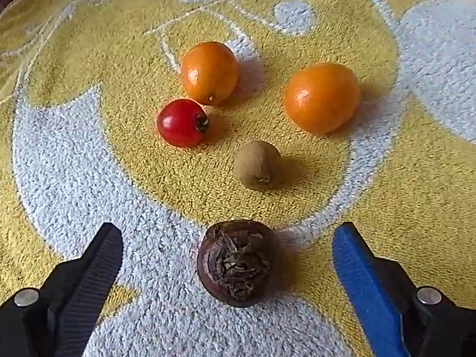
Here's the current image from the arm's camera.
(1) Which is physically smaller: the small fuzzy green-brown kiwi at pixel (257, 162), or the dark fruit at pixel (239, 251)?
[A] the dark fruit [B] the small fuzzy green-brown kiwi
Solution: [B]
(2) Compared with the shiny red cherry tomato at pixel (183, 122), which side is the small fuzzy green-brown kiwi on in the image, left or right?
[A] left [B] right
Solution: [B]
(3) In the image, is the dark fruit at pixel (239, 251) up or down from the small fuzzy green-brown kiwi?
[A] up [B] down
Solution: [B]
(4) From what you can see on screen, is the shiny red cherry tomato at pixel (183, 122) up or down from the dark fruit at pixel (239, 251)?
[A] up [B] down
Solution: [A]
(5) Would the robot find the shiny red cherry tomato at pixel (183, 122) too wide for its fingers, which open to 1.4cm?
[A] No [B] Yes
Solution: [B]
